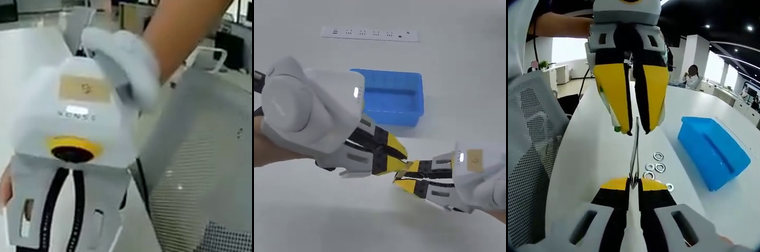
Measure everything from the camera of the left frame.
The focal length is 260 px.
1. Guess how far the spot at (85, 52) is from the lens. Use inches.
5.9 inches
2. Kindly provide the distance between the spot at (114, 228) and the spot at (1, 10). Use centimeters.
636.7 centimeters
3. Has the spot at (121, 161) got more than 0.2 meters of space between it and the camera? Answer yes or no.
no
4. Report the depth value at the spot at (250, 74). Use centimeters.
345.5 centimeters
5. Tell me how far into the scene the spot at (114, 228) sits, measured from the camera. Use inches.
6.6 inches
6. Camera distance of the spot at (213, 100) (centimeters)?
29.9 centimeters
